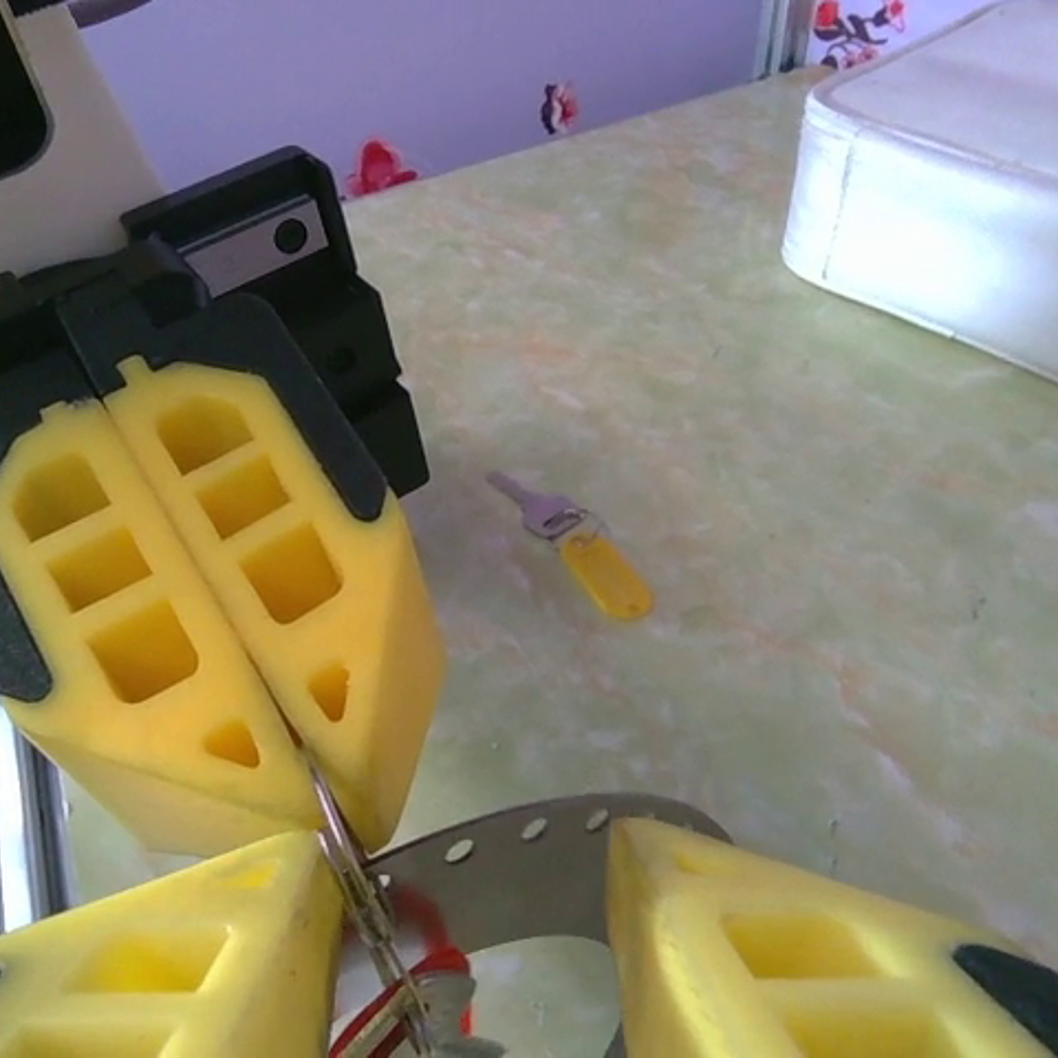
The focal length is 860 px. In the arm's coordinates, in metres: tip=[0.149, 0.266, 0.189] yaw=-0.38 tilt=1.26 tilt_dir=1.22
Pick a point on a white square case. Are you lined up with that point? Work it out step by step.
White square case: pixel (1003, 199)
Spot straight below the gripper: (486, 929)
Gap right in the picture ≈ 0.239 m
Gap up in the picture ≈ 0.339 m
Picture right, in the arm's axes = (cos(yaw), sin(yaw)) = (cos(-0.38), sin(-0.38)) = (0.929, -0.371)
Picture up, in the arm's axes = (-sin(yaw), cos(yaw)) = (0.371, 0.929)
Move = gap right × picture right + gap up × picture up = 0.239 × (0.929, -0.371) + 0.339 × (0.371, 0.929) = (0.348, 0.226) m
Target = tip + move = (0.149, 0.266) + (0.348, 0.226) = (0.497, 0.492) m
Length of the move = √(0.348² + 0.226²) = 0.415 m
Lined up (within 0.02 m)? 0.415 ≥ 0.02, so no
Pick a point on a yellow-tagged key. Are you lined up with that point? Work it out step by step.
Yellow-tagged key: pixel (602, 574)
Spot straight below the gripper: (486, 929)
Gap right in the picture ≈ 0.042 m
Gap up in the picture ≈ 0.205 m
Picture right, in the arm's axes = (cos(yaw), sin(yaw)) = (cos(-0.38), sin(-0.38)) = (0.929, -0.371)
Picture up, in the arm's axes = (-sin(yaw), cos(yaw)) = (0.371, 0.929)
Move = gap right × picture right + gap up × picture up = 0.042 × (0.929, -0.371) + 0.205 × (0.371, 0.929) = (0.115, 0.175) m
Target = tip + move = (0.149, 0.266) + (0.115, 0.175) = (0.264, 0.441) m
Length of the move = √(0.115² + 0.175²) = 0.209 m
Lined up (within 0.02 m)? 0.209 ≥ 0.02, so no
